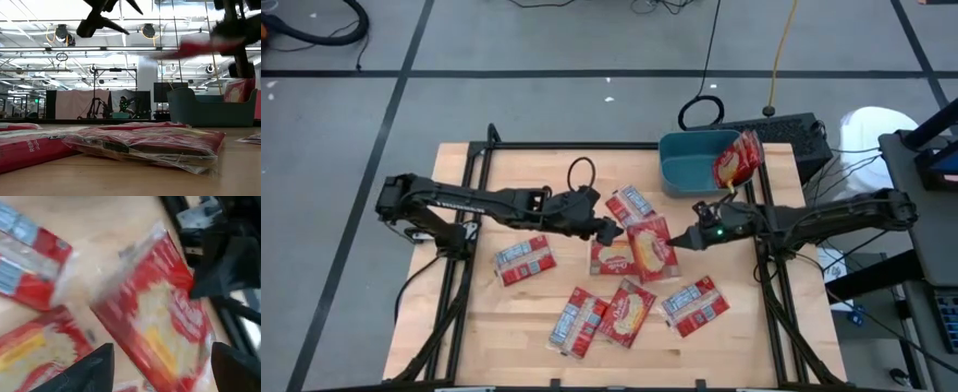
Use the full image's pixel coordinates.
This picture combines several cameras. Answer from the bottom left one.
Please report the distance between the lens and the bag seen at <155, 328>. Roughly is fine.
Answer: Roughly 0.21 metres
